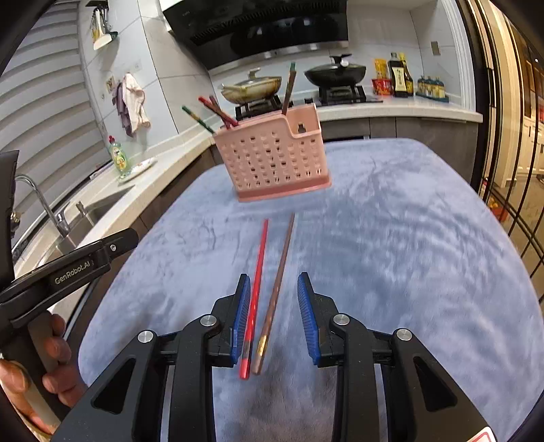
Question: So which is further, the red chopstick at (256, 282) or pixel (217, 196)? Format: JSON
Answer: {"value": "pixel (217, 196)"}

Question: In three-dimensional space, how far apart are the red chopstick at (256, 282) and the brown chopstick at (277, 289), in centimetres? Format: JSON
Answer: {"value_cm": 2.7}

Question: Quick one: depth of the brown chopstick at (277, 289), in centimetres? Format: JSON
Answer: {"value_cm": 22.6}

